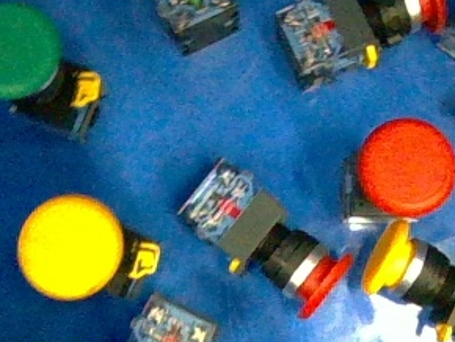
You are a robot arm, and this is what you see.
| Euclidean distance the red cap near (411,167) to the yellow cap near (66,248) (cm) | 13.2 |
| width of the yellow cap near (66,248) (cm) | 4.0 |
